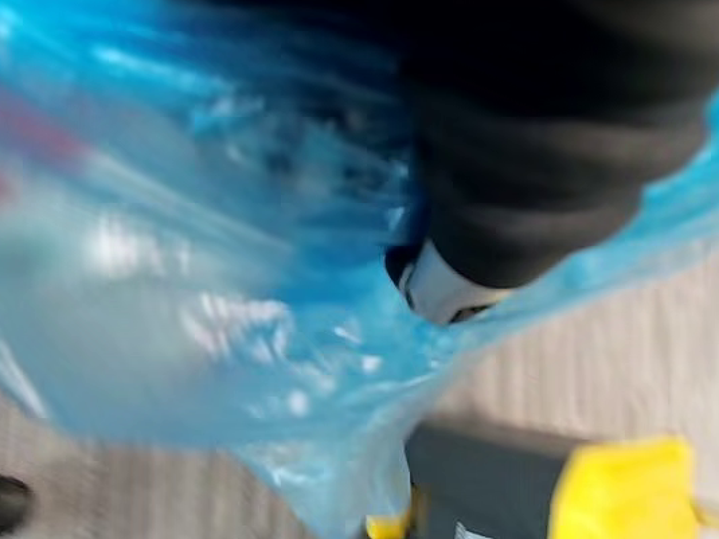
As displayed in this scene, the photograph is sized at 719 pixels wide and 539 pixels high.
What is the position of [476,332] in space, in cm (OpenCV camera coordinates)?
(3.3, 1.8, 11.2)

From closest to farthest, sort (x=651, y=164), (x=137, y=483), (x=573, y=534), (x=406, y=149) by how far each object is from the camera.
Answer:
1. (x=651, y=164)
2. (x=406, y=149)
3. (x=573, y=534)
4. (x=137, y=483)

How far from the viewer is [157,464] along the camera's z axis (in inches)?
22.82

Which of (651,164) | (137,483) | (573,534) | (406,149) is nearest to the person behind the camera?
(651,164)

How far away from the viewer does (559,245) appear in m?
0.066

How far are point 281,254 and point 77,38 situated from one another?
0.061m

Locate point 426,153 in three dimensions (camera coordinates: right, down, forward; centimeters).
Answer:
(1.1, -1.9, 6.7)

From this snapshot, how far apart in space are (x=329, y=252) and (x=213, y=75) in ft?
0.152

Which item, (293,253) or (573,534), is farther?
(573,534)

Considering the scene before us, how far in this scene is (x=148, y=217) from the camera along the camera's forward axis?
11.1 cm

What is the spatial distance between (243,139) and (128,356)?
0.245ft

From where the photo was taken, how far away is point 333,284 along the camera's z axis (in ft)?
0.355

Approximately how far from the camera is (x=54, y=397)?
0.504 ft

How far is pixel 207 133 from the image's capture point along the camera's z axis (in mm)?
98

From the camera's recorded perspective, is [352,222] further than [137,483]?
No

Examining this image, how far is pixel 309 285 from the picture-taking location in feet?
0.361

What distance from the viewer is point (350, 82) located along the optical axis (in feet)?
0.271

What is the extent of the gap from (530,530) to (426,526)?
0.199m

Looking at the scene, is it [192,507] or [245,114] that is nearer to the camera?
[245,114]

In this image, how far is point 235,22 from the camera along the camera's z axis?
3.07 inches

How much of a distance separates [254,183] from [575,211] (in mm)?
73

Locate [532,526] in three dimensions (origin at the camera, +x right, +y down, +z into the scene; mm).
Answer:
(183, 271, 414)

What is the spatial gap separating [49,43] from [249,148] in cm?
4.4
